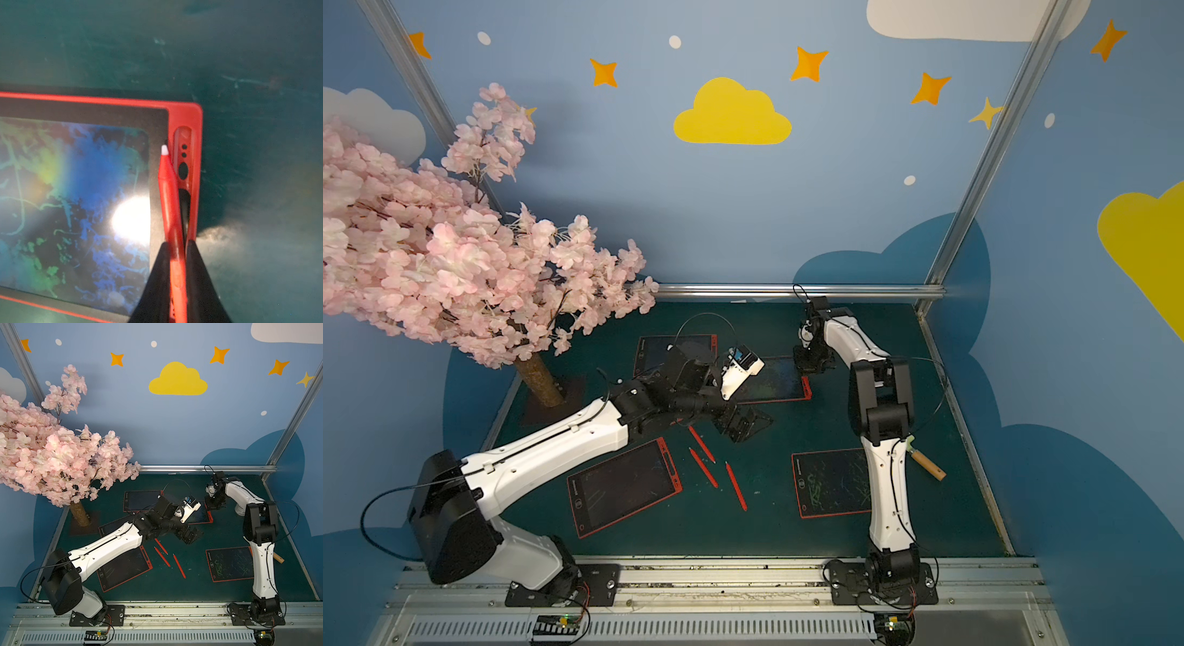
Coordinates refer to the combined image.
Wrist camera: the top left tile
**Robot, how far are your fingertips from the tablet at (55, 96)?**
My estimate: 3.8 in.

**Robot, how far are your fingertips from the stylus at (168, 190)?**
My estimate: 1.5 in.

